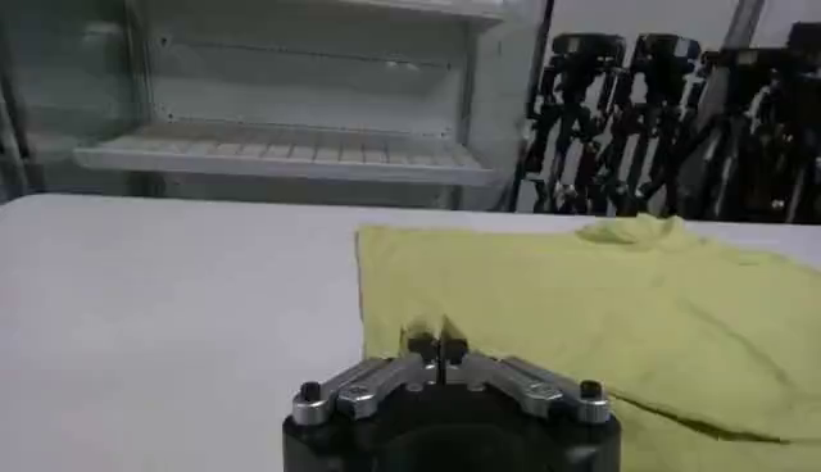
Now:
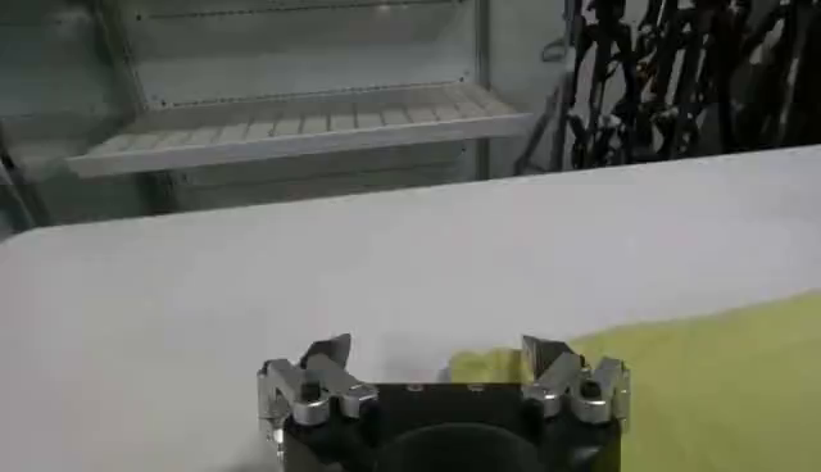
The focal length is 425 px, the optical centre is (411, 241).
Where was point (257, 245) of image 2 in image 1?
[227, 230]
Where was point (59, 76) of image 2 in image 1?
[84, 78]
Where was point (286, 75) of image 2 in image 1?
[287, 107]
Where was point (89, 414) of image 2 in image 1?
[75, 316]
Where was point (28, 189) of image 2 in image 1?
[35, 170]
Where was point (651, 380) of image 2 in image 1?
[489, 345]
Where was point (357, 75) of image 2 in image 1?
[350, 116]
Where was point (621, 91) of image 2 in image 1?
[577, 164]
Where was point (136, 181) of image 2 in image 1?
[131, 181]
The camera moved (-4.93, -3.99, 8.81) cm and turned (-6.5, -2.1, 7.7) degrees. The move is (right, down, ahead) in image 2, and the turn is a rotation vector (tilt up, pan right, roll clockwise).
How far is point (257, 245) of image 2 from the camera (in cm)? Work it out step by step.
Match in image 1: (227, 230)
Lens distortion: small
Corrected for the turn = (227, 230) rotated by (6.5, 2.1, -7.7) degrees = (241, 206)
Parallax in y = 206 - 245 = -39 px
Pixels from centre = 206 - 241 = -35 px
Depth = (focal length * move down - pixels from centre * move ahead) / parallax = (425 * (-3.99) - (-35) * 8.81) / (-39) = (-1695.75 - (-308.35)) / (-39) = -1387.4 / (-39) = 35.6 cm
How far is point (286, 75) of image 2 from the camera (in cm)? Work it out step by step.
Match in image 1: (287, 107)
Lens distortion: small
Corrected for the turn = (287, 107) rotated by (6.5, 2.1, -7.7) degrees = (278, 71)
Parallax in x = 278 - 286 = -8 px, too small to triangulate
Depth by eye: about 110.0 cm
